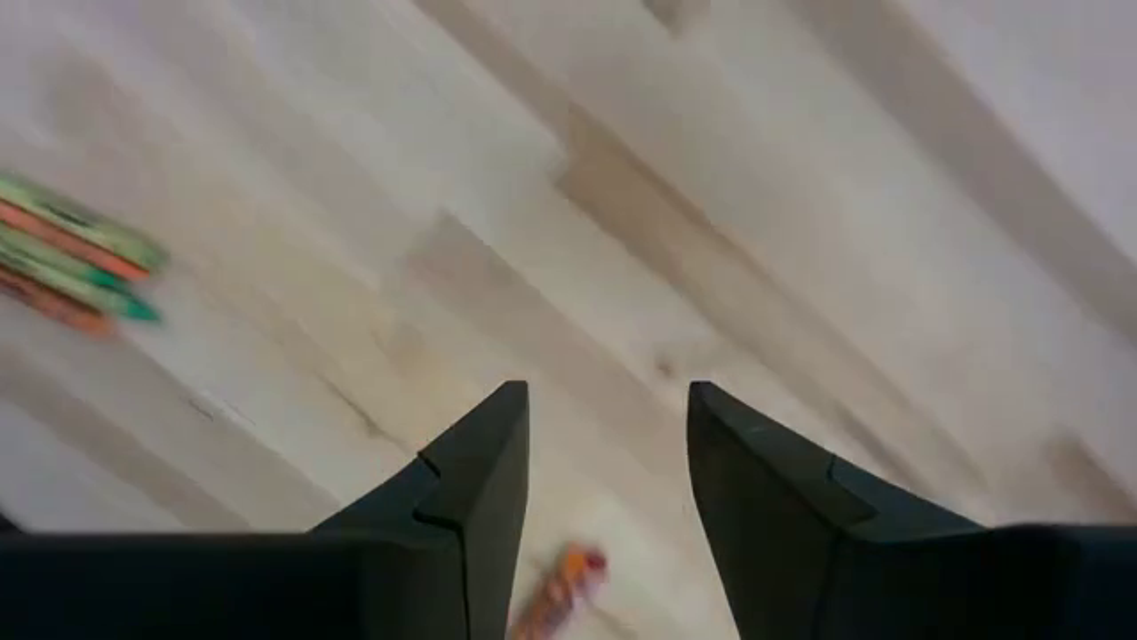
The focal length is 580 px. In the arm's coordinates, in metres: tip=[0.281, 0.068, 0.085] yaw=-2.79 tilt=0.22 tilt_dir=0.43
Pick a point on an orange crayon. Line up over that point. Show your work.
Orange crayon: at (89, 322)
Where the gripper would land: (656, 273)
Gap right in the image ≈ -0.219 m
Gap up in the image ≈ -0.028 m
Image right, in the arm's axes = (cos(yaw), sin(yaw)) = (cos(-2.79), sin(-2.79)) = (-0.939, -0.344)
Image up, in the arm's axes = (-sin(yaw), cos(yaw)) = (0.344, -0.939)
Move = gap right × image right + gap up × image up = -0.219 × (-0.939, -0.344) + (-0.028) × (0.344, -0.939) = (0.196, 0.102) m
Target = tip + move = (0.281, 0.068) + (0.196, 0.102) = (0.477, 0.170) m
Length of the move = √(0.196² + 0.102²) = 0.221 m
Lined up before the move (within 0.02 m)? 0.221 ≥ 0.02, so no
